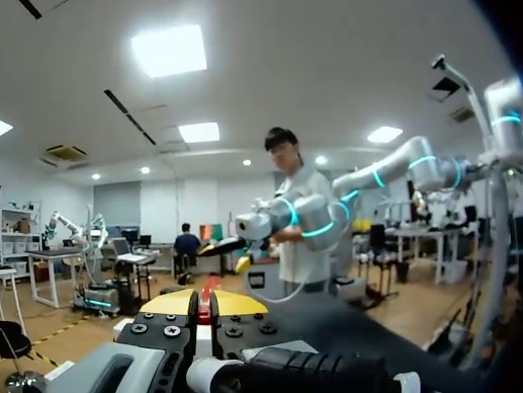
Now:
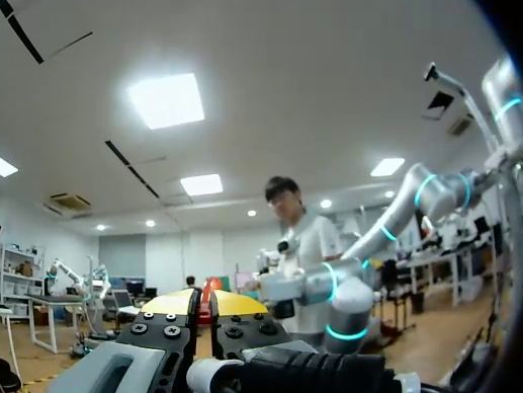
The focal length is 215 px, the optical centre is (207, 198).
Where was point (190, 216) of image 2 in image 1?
[186, 163]
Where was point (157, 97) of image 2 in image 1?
[160, 47]
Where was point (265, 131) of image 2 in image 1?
[267, 84]
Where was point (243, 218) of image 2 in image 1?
[238, 167]
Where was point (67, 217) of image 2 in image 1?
[62, 168]
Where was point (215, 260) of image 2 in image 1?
[210, 208]
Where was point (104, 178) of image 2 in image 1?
[101, 127]
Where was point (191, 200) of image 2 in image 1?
[188, 147]
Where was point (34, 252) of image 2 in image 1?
[31, 208]
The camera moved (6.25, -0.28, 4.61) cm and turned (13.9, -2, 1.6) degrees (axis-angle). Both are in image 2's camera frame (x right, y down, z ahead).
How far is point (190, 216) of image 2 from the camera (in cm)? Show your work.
Same point in image 1: (186, 163)
Lens distortion: small
Without the rotation = (186, 163) rotated by (-13.9, 2, -1.6) degrees = (194, 216)
Shift in x = 194 - 190 = 4 px, too small to triangulate
Estimated depth ≈ 457.9 cm
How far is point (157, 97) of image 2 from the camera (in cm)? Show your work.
Same point in image 1: (160, 47)
Lens distortion: too large to triangulate
Estimated depth ≈ 173.6 cm
